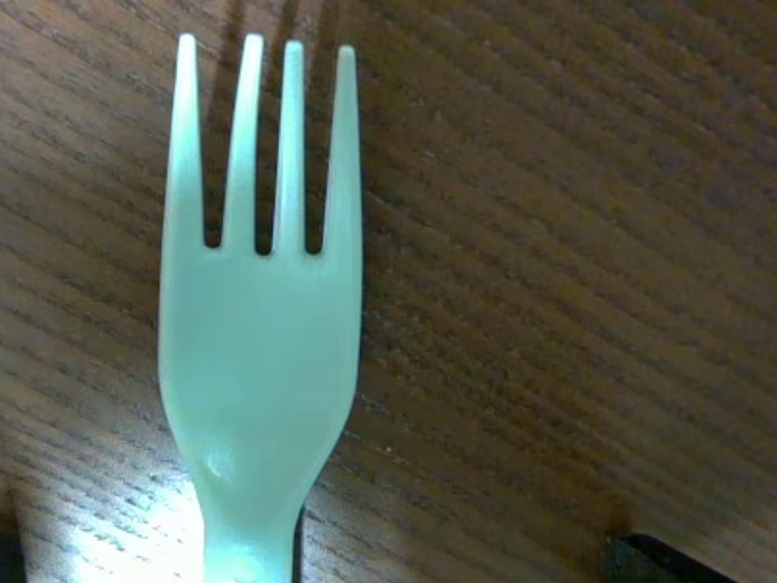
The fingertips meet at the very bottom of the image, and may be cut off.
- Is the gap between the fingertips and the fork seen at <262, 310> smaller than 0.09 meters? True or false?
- true
